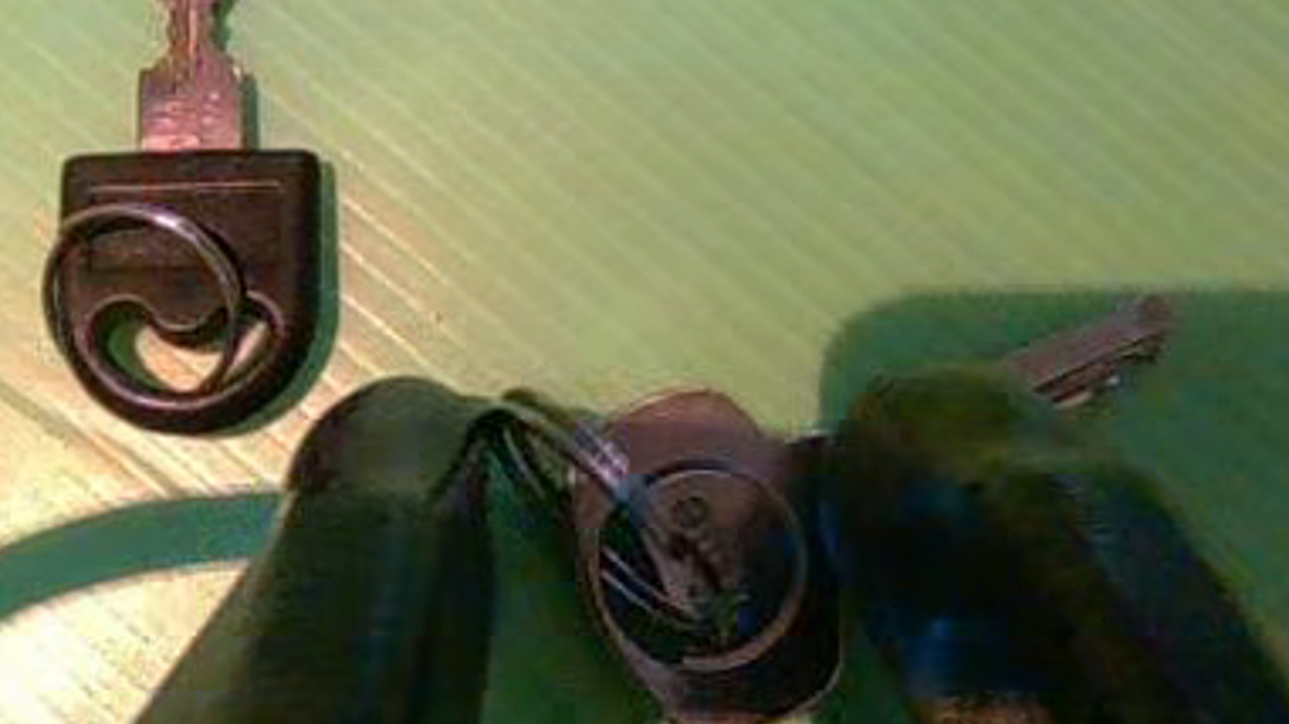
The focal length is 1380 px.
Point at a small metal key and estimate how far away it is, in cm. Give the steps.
Pixel: (187, 238)
Endpoints: (65, 169), (319, 169)
Apparent size = 319 - 65 = 254 px
Real size ≈ 2.3 cm
Depth = focal length × real size / apparent size = 1380 × 2.3 / 254 = 12.5 cm
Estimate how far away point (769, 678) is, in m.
0.103
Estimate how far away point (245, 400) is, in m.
0.120
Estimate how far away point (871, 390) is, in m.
0.100
